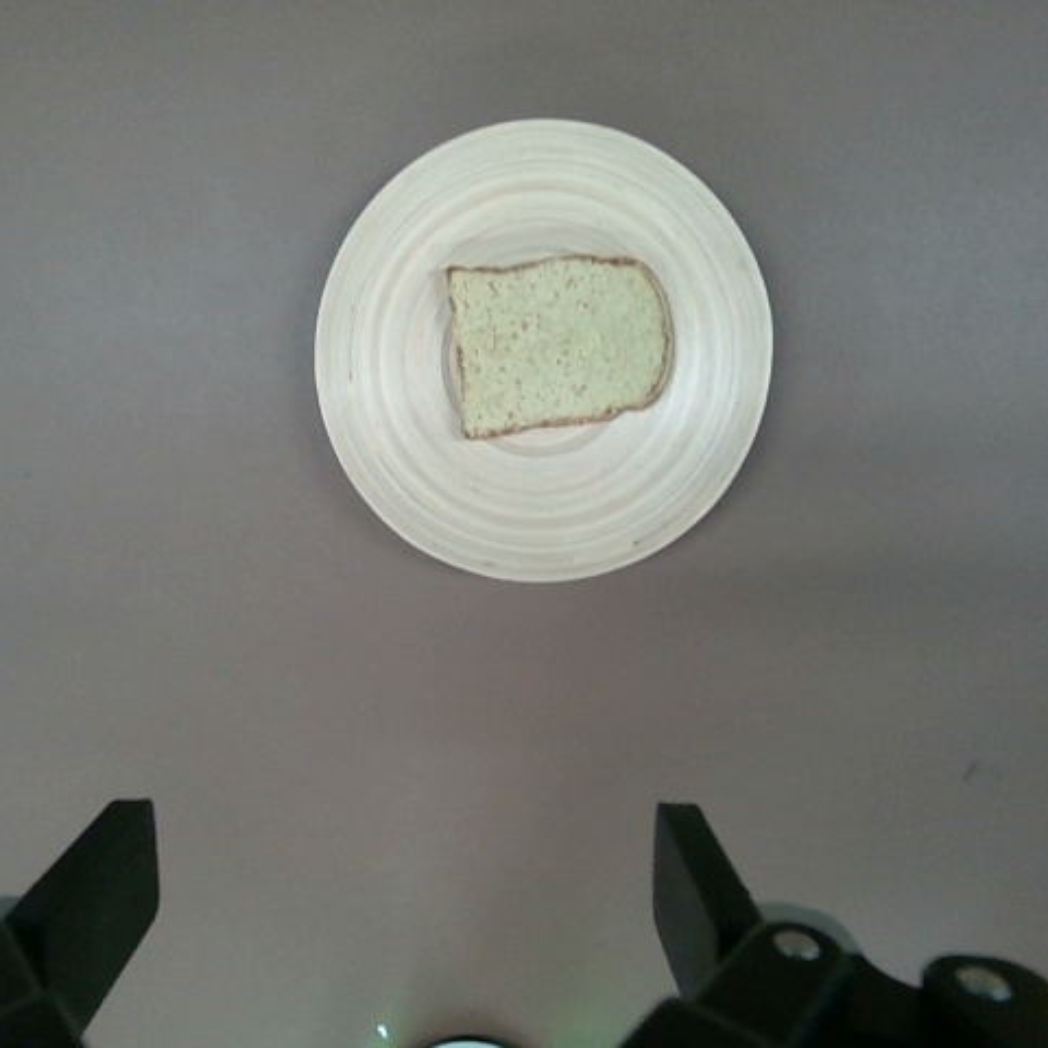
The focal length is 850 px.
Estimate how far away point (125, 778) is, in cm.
68.9
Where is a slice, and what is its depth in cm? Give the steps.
Pixel: (566, 339)
Edge pixels: (458, 353), (671, 332)
Size in the image = sqrt((671 - 458)**2 + (353 - 332)**2) = 214 px
True size ~ 14.1 cm
Depth = focal length * true size / size in the image = 850 * 14.1 / 214 = 56.0 cm
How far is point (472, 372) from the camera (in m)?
0.572
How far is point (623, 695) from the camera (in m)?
0.641
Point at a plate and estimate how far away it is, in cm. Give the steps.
Pixel: (566, 503)
Edge pixels: (543, 121), (543, 581)
Size in the image = 581 - 121 = 460 px
True size ~ 30.1 cm
Depth = focal length * true size / size in the image = 850 * 30.1 / 460 = 55.6 cm
